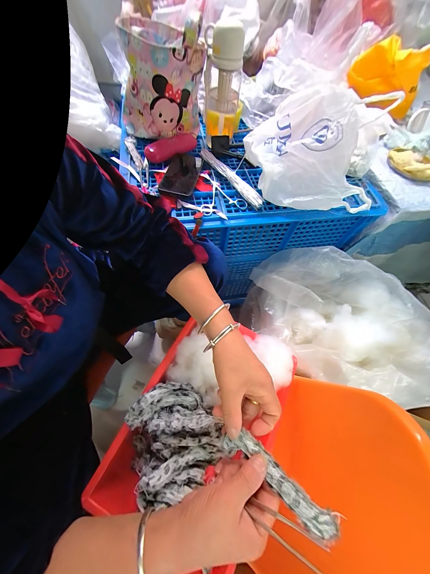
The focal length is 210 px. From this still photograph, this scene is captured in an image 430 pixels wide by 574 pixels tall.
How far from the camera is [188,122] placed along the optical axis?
0.551 meters

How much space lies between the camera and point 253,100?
549 millimetres

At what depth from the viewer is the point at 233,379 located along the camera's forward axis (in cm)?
25.2

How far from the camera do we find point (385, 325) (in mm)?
507

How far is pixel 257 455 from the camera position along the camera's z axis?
0.247 m

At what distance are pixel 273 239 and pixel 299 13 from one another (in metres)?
0.534

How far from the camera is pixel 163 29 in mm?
472

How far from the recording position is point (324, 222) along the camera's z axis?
535mm

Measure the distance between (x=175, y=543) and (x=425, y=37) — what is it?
1698mm

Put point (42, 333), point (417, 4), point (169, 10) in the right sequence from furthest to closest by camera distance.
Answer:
point (417, 4)
point (169, 10)
point (42, 333)

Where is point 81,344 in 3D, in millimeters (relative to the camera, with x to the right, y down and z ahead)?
(-239, 102, 365)

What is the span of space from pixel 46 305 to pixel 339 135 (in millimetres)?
580

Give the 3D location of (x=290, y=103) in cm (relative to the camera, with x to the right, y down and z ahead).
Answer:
(16.2, -39.4, 43.5)

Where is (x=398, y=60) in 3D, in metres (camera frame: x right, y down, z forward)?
(0.528, -0.651, 0.584)

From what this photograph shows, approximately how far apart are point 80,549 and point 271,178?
619 millimetres

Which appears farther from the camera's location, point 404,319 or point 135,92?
point 404,319

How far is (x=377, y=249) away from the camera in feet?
2.073

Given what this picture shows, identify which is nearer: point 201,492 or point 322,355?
point 201,492

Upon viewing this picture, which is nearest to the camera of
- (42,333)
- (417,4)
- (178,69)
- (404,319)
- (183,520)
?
(183,520)

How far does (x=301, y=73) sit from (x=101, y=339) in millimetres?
709

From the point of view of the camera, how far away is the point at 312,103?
1.368 ft

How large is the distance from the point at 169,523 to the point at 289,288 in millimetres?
459

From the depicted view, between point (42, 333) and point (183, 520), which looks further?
point (42, 333)
